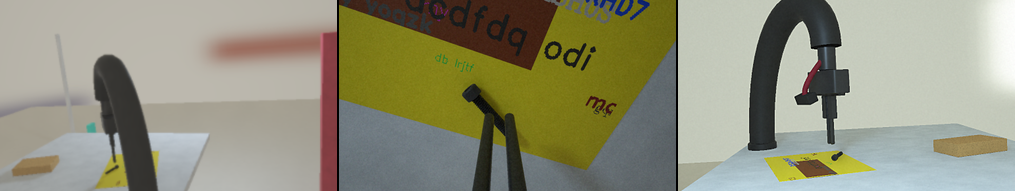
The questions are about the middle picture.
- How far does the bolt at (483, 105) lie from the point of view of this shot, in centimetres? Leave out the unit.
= 14.6
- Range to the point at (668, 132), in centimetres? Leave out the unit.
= 18.1
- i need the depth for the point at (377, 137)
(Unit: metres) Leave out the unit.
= 0.167
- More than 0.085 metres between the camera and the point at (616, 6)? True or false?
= true
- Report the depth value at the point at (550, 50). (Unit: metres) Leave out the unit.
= 0.142
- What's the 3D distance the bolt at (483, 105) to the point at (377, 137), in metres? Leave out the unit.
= 0.123
